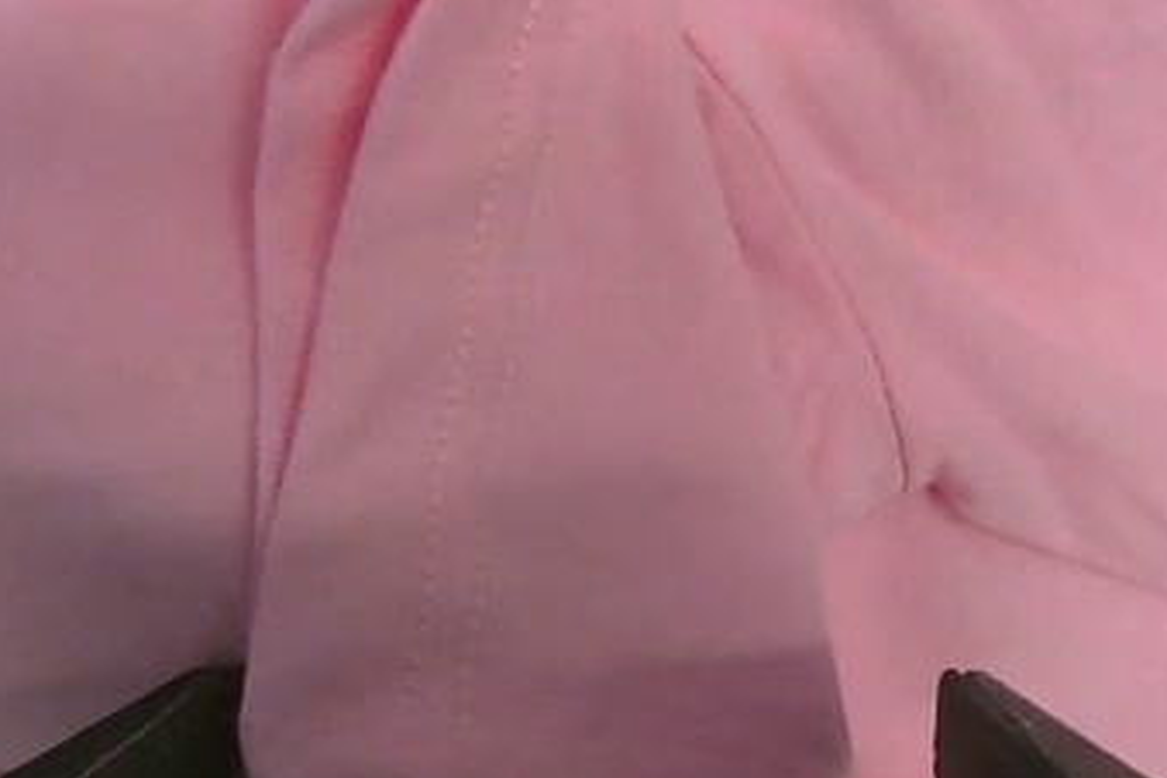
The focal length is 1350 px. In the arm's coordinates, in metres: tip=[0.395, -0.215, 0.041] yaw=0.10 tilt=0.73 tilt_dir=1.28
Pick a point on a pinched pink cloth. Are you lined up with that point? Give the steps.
Pinched pink cloth: at (597, 204)
Where the gripper would land if it went straight down: (549, 654)
Error right in the picture ≈ 0.005 m
Error up in the picture ≈ 0.054 m
Picture right, in the arm's axes = (cos(yaw), sin(yaw)) = (cos(0.10), sin(0.10)) = (0.995, 0.100)
Picture up, in the arm's axes = (-sin(yaw), cos(yaw)) = (-0.100, 0.995)
Move = error right × picture right + error up × picture up = 0.005 × (0.995, 0.100) + 0.054 × (-0.100, 0.995) = (0.000, 0.054) m
Goal = tip + move = (0.395, -0.215) + (0.000, 0.054) = (0.395, -0.161) m
Length of the move = √(0.000² + 0.054²) = 0.054 m
Lined up (within 0.02 m)? 0.054 ≥ 0.02, so no
